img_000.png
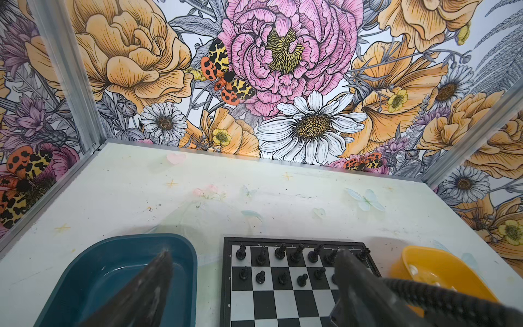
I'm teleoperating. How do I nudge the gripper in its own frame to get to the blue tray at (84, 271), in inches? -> 9.4 in left, 6.5 in down, 4.2 in forward
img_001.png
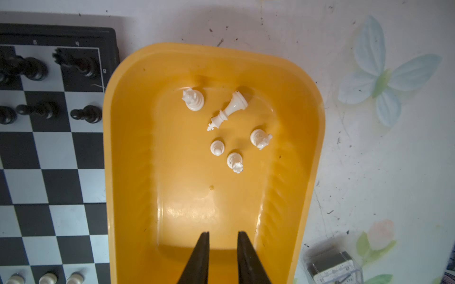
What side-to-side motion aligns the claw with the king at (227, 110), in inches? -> 0.3 in right
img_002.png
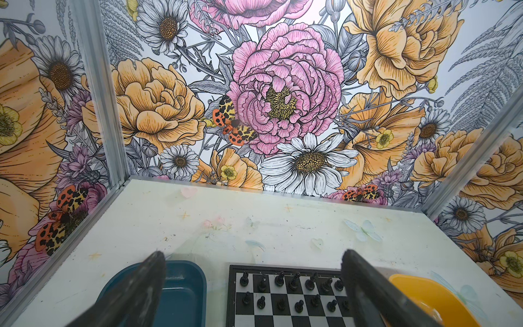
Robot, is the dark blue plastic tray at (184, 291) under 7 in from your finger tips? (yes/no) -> no
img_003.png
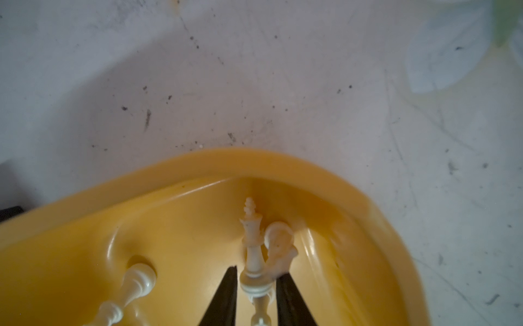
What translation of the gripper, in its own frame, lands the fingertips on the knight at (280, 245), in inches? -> 0.5 in right, 0.6 in up, 0.2 in forward
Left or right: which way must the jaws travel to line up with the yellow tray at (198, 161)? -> left
